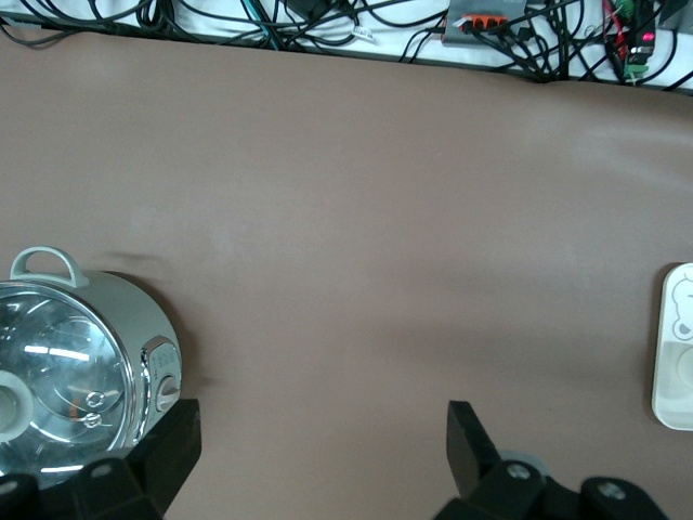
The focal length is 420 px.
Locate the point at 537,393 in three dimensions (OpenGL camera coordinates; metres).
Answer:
(0.252, -0.173, -0.560)

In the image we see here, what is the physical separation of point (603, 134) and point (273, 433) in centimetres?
59.5

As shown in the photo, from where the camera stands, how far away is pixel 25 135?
1.842 feet

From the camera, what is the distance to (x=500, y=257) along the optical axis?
0.56 metres

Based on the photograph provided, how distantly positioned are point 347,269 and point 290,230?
3.59 inches

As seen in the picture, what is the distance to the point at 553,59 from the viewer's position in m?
0.55

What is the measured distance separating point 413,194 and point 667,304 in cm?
36.7

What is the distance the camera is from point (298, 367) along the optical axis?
56.4 centimetres

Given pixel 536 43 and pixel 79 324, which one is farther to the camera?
pixel 536 43

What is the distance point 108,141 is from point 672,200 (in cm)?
75.7

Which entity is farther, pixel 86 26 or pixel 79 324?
pixel 86 26

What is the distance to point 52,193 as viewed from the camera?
0.56m

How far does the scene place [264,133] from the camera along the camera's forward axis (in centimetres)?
55.7

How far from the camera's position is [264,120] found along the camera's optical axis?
55.6 cm

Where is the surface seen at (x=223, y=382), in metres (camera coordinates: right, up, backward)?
(-0.171, -0.160, -0.566)

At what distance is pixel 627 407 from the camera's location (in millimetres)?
559
